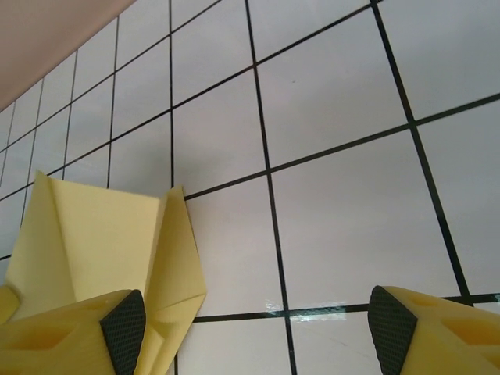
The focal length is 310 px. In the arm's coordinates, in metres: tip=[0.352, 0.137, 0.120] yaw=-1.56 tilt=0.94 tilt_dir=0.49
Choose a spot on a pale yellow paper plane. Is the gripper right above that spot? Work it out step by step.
Pale yellow paper plane: at (91, 241)
Going straight down, the gripper lands at: (356, 300)
Offset right in the image ~ -0.150 m
Offset up in the image ~ 0.039 m
Image right, in the arm's axes = (cos(yaw), sin(yaw)) = (cos(-1.56), sin(-1.56)) = (0.011, -1.000)
Image up, in the arm's axes = (-sin(yaw), cos(yaw)) = (1.000, 0.011)
Move = offset right * image right + offset up * image up = -0.150 * (0.011, -1.000) + 0.039 * (1.000, 0.011) = (0.037, 0.150) m
New position = tip + move = (0.352, 0.137) + (0.037, 0.150) = (0.389, 0.287) m
Distance to move = sqrt(0.037**2 + 0.150**2) = 0.154 m
Lined up (within 0.02 m)? 0.154 >= 0.02, so no
